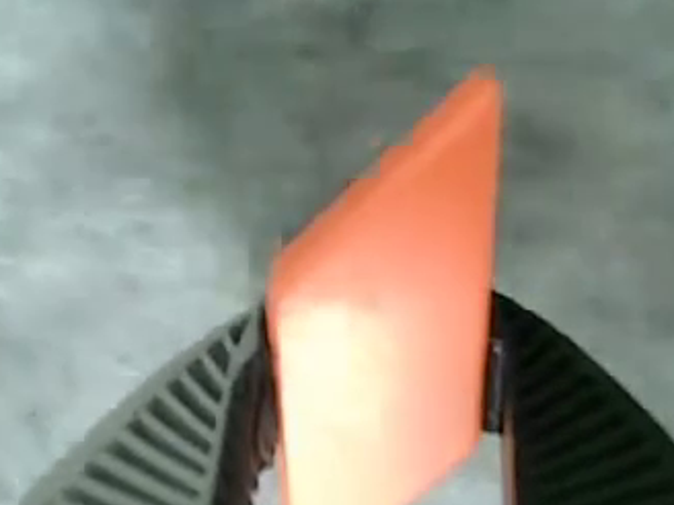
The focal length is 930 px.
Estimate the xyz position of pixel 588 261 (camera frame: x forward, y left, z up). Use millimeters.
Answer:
(132, -36, -1)

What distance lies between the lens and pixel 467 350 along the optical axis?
0.12m

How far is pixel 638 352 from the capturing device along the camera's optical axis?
0.14 m

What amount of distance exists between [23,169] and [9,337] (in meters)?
0.03

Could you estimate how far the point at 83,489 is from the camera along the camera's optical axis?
0.09 meters

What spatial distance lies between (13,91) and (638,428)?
0.08 m

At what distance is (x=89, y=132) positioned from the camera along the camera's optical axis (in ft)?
0.39

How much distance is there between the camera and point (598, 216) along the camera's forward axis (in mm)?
128

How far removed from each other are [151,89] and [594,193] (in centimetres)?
6.0

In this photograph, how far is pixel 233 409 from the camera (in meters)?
0.11

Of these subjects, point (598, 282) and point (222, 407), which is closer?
point (222, 407)

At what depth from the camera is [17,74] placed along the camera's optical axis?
115 mm

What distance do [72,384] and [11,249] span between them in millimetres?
24

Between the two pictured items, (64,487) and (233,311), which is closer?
(64,487)

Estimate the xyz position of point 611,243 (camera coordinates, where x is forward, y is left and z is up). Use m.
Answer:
(0.130, -0.039, 0.001)

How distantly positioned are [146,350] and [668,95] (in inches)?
3.18

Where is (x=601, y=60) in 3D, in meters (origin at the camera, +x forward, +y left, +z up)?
(0.117, -0.034, 0.025)

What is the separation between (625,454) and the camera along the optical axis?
9.7 centimetres

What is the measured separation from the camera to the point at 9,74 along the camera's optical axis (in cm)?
11.5

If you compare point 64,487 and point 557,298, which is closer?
point 64,487

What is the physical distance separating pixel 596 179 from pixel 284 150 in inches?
1.67
